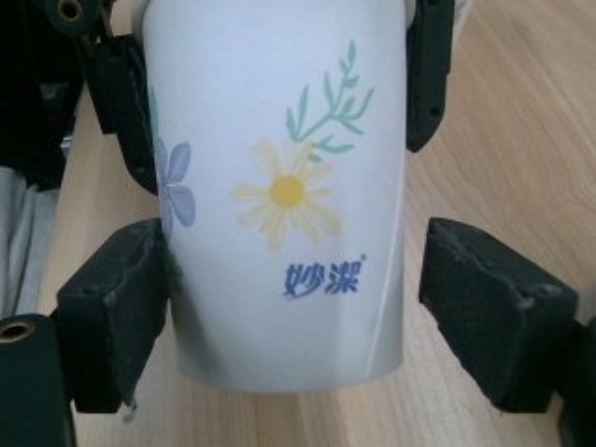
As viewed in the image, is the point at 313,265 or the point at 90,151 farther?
the point at 90,151

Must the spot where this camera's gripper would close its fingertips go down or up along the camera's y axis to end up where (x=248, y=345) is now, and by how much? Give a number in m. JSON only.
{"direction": "down", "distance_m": 0.021}

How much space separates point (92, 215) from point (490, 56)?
0.301 meters

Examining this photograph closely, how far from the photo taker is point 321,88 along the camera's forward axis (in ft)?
0.221

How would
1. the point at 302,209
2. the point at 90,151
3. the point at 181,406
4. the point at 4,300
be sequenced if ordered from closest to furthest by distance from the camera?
the point at 302,209, the point at 181,406, the point at 4,300, the point at 90,151

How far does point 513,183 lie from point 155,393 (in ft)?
0.730

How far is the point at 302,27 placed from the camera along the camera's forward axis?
6.5cm

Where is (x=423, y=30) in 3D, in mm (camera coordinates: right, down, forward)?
(30, -47, 100)

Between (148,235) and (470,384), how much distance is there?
0.160 meters

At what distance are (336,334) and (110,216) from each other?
7.91 inches

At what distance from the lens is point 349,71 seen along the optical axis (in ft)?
0.225

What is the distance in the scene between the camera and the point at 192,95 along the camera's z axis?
7.9 centimetres

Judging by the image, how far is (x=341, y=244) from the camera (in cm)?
8.4

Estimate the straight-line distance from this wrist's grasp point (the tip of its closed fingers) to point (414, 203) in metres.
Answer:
0.143

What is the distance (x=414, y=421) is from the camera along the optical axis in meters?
0.174

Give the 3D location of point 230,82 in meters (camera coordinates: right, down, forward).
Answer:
(-0.012, -0.024, 0.069)

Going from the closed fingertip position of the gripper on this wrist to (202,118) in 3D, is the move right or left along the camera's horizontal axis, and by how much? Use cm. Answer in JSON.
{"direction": "left", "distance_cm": 1.8}

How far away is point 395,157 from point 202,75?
0.133 ft

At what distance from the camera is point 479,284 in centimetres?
7.5

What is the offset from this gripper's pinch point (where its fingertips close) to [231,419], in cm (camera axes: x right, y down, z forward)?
(-2.8, 8.1, 6.5)

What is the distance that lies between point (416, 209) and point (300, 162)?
0.586ft

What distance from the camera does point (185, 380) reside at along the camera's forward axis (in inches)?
7.40

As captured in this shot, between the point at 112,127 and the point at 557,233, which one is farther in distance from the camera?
the point at 557,233

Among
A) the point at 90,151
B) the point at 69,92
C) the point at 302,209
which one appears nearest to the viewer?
the point at 302,209

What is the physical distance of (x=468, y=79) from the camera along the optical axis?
29.5 centimetres

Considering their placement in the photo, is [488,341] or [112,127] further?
[112,127]

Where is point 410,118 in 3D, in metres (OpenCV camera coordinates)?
(0.030, -0.029, 0.113)
